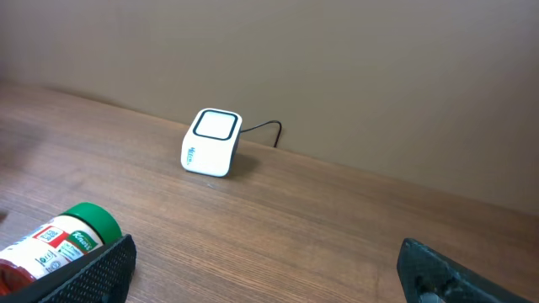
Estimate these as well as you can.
If the jar should be pushed toward the white barcode scanner, do the fingers go on its right or left side in the camera image? Answer: Left
Scanning the photo bottom row first and moving up, which gets encountered later, the white barcode scanner or the jar? Answer: The white barcode scanner
Scanning upward from the bottom edge of the image, which of the green lid or the white barcode scanner do you hit first? Answer: The green lid
Which half of the picture would contain the jar, right or left, after a flip that keeps the left and right edges where they are? Answer: Left
From the camera's view, which way, left or right, would the gripper need to slide to meet the green lid? Answer: Left
If you scanned the image starting at its left edge, which would you reach last, the white barcode scanner or the green lid? Answer: The white barcode scanner
